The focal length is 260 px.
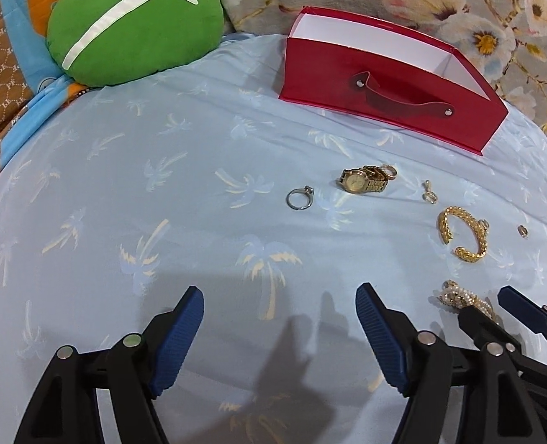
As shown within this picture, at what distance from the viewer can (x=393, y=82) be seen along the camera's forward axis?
0.257m

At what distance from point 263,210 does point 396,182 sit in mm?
137

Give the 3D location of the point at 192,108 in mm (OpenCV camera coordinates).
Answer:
(-100, -139, 286)

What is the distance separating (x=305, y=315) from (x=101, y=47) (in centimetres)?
48.0

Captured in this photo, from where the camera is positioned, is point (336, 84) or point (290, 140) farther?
point (336, 84)

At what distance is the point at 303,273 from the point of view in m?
0.168

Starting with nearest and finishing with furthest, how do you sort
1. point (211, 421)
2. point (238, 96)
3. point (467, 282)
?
1. point (211, 421)
2. point (467, 282)
3. point (238, 96)

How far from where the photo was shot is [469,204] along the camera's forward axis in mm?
222

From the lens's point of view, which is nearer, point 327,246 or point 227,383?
point 227,383

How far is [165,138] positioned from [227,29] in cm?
40.5

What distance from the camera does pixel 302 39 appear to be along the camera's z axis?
0.241 meters

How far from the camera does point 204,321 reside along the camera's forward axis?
143mm

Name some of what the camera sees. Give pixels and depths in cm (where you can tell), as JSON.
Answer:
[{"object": "pearl bracelet", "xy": [462, 296]}, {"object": "floral blanket", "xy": [466, 1]}, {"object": "red box", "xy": [386, 89], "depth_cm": 26.8}, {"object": "green round cushion", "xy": [132, 26], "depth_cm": 29.3}]

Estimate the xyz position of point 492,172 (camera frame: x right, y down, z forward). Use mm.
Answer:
(323, -72, 272)

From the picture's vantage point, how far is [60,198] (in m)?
0.190

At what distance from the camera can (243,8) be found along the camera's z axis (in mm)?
411

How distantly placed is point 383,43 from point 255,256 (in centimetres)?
50.1

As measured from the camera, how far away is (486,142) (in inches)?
11.00
